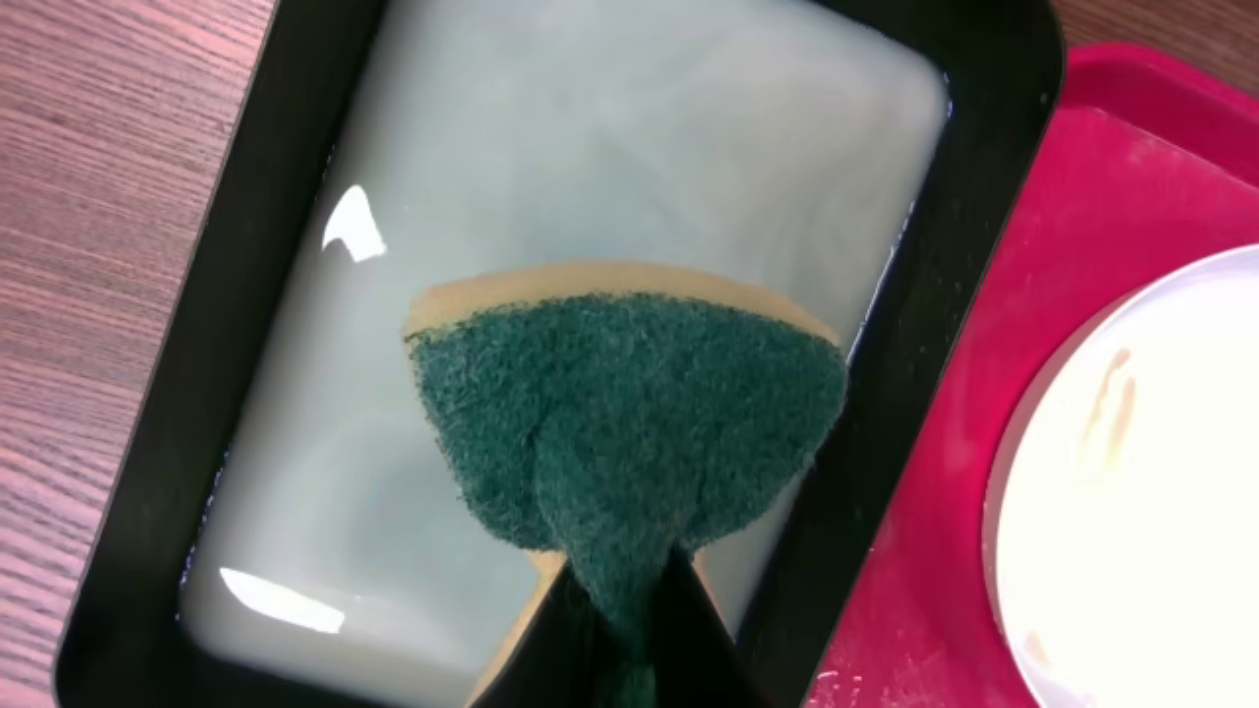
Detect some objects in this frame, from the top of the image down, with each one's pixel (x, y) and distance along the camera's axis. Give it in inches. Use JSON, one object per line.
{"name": "red tray", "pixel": [1145, 168], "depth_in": 8.3}
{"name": "white plate", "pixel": [1128, 535], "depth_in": 8.8}
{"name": "black tray", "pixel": [122, 644], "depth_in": 6.7}

